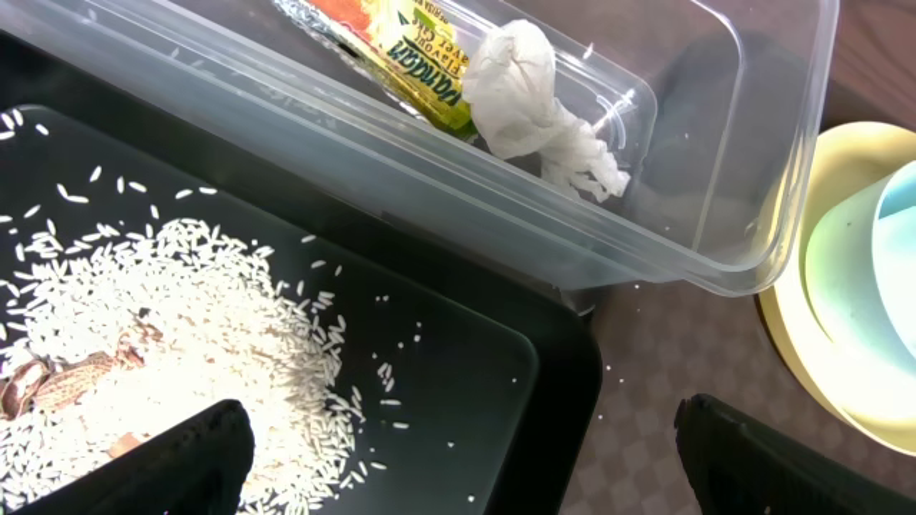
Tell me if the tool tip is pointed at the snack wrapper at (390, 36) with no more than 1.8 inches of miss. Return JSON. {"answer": false}
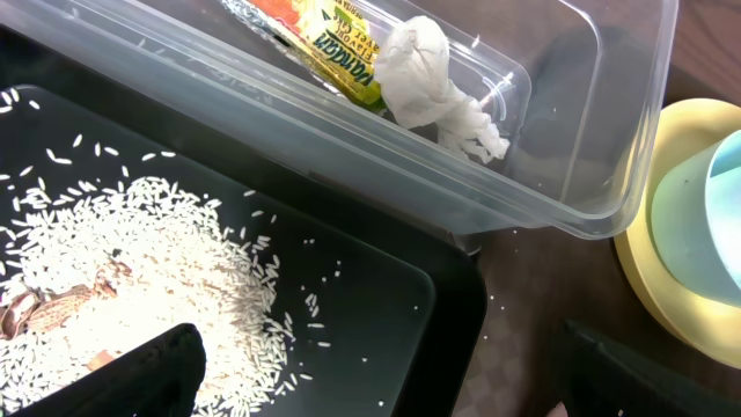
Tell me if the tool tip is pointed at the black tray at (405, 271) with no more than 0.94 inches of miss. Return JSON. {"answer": false}
